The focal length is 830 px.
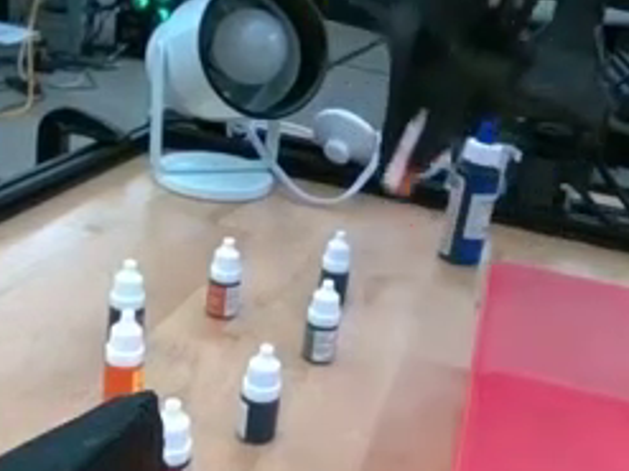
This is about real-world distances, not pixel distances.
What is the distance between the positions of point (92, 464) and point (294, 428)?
1.052 ft

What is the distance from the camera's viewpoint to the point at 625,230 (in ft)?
2.263

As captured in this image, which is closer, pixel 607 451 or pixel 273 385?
pixel 273 385

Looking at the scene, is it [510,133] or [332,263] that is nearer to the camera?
[332,263]

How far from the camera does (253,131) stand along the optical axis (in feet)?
2.279

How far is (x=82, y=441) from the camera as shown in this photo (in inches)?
3.49

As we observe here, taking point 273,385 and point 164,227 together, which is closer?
point 273,385

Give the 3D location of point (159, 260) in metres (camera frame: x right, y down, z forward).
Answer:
(-0.100, 0.017, 0.546)

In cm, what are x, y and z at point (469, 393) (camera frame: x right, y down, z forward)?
(8.3, 8.4, 43.0)

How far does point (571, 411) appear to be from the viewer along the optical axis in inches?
17.58

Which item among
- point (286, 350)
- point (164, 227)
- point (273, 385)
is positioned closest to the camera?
point (273, 385)

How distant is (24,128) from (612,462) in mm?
2896

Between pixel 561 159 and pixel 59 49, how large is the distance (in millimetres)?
3258

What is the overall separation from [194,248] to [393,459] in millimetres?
240

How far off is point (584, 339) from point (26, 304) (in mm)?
321

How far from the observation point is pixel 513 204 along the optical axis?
0.717 metres

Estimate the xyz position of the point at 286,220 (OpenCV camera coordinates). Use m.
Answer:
(-0.020, -0.011, 0.646)

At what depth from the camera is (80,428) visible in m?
0.093

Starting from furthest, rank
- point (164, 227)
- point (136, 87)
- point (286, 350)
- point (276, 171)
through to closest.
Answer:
point (136, 87) > point (276, 171) > point (164, 227) > point (286, 350)

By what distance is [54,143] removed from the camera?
70.8 cm

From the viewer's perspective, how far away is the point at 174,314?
485mm

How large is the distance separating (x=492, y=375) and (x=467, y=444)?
0.093m

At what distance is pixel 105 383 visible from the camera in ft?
1.282
